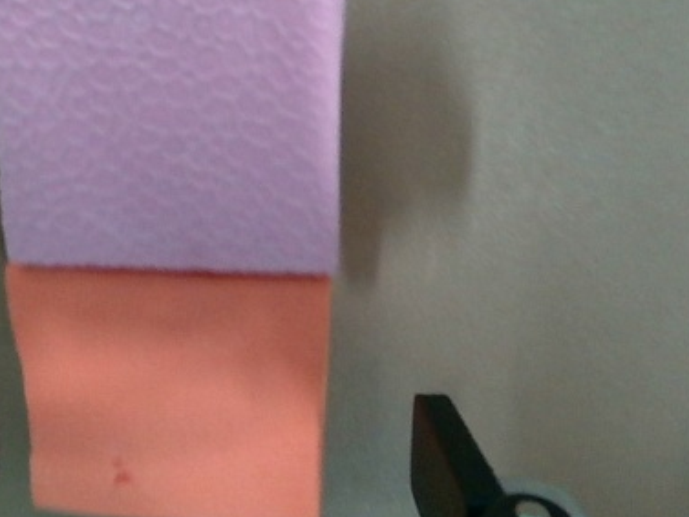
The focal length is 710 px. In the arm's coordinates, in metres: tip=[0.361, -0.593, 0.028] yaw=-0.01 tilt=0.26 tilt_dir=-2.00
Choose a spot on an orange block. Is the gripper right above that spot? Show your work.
Orange block: at (178, 384)
Spot straight below the gripper: (206, 430)
Gap right in the image ~ 0.000 m
Gap up in the image ~ 0.028 m
Image right, in the arm's axes = (cos(yaw), sin(yaw)) = (cos(-0.01), sin(-0.01)) = (1.000, -0.010)
Image up, in the arm's axes = (-sin(yaw), cos(yaw)) = (0.010, 1.000)
Move = gap right * image right + gap up * image up = 0.000 * (1.000, -0.010) + 0.028 * (0.010, 1.000) = (0.000, 0.028) m
Goal = tip + move = (0.361, -0.593) + (0.000, 0.028) = (0.361, -0.565) m
Distance to move = sqrt(0.000**2 + 0.028**2) = 0.028 m
Lined up (within 0.02 m)? 0.028 >= 0.02, so no
